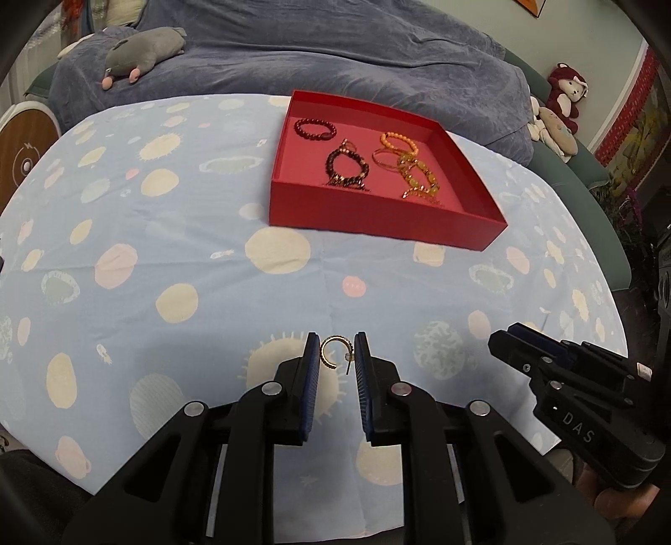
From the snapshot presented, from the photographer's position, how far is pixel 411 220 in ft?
0.72

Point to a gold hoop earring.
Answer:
(329, 348)

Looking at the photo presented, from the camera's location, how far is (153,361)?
0.447 ft

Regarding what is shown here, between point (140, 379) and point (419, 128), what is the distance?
0.47 m

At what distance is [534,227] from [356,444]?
0.43 m

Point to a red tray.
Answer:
(377, 224)

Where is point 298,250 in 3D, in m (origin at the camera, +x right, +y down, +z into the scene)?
(-0.031, -0.018, 0.211)

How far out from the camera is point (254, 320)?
172 mm

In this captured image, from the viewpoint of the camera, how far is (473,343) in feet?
0.66

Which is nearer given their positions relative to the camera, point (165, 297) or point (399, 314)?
point (165, 297)

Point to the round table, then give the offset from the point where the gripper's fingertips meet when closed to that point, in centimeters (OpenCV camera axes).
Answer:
(167,251), offset (-14.0, -5.2, 5.1)

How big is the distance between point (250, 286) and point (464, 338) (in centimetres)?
18.2

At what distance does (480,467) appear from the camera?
0.141ft

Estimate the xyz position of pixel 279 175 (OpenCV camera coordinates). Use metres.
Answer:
(-0.060, -0.102, 0.256)

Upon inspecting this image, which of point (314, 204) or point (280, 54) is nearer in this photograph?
point (314, 204)

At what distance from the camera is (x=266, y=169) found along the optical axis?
260mm

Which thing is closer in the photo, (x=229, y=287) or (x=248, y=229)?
(x=229, y=287)

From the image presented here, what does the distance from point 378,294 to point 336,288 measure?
34 mm

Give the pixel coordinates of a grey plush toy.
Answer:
(142, 50)

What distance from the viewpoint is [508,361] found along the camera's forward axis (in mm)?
126

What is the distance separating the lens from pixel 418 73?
91.4 centimetres
